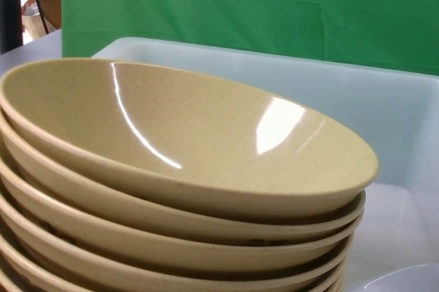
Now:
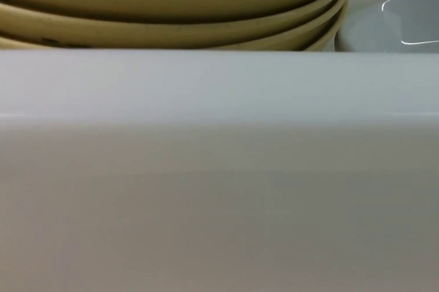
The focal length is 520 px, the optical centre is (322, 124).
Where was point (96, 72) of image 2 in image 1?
out of view
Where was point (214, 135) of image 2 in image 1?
out of view
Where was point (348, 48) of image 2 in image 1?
out of view
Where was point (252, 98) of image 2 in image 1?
out of view
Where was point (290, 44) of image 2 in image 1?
out of view
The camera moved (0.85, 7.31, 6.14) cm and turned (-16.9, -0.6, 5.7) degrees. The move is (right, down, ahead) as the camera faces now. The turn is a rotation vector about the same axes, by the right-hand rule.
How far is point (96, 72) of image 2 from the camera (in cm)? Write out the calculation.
Same point in image 1: out of view, so can't triangulate
Depth by eye ≈ 13.8 cm
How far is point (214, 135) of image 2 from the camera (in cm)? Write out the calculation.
Same point in image 1: out of view, so can't triangulate
Depth by eye ≈ 13.6 cm
